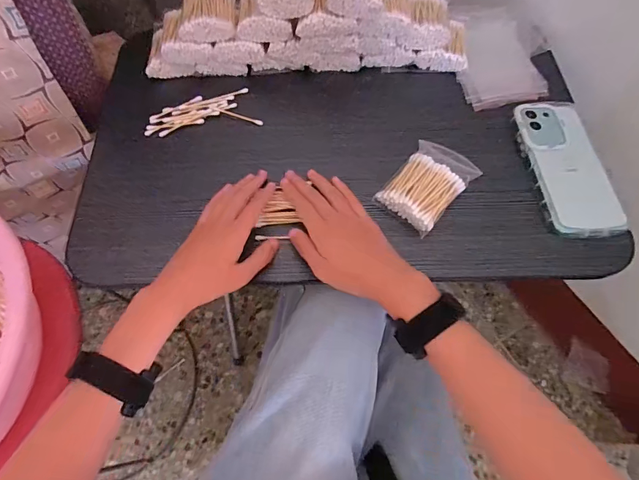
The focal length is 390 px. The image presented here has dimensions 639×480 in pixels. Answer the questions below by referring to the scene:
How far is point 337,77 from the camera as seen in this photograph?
0.51 m

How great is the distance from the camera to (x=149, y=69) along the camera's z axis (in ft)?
1.56

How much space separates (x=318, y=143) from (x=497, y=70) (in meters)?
0.24

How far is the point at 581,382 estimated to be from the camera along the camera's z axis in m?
0.77

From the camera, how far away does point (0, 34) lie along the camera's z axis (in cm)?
38.2

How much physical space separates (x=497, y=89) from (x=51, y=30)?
1.758 feet

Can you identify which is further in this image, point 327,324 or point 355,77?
point 355,77

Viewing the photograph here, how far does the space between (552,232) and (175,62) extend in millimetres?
468

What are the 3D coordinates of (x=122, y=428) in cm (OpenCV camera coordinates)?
(-39.7, 37.7, 76.1)

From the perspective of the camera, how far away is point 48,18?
0.40m

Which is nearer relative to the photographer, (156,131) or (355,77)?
(156,131)

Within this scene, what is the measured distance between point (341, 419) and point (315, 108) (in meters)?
0.38

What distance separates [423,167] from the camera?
418 millimetres

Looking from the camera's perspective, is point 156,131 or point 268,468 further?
point 156,131

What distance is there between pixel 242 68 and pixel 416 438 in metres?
0.50

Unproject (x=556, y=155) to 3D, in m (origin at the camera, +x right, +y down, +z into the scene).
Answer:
(0.259, -0.095, 0.442)

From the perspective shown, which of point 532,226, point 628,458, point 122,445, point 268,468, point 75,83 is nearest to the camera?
point 268,468

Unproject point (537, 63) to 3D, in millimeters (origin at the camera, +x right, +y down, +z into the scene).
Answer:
(277, -227, 506)

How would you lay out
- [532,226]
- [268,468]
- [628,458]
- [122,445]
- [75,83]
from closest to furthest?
1. [268,468]
2. [532,226]
3. [75,83]
4. [628,458]
5. [122,445]

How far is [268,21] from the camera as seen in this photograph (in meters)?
0.43

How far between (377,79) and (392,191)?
190 mm

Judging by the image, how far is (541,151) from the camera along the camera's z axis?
1.449ft

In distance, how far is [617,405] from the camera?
723mm
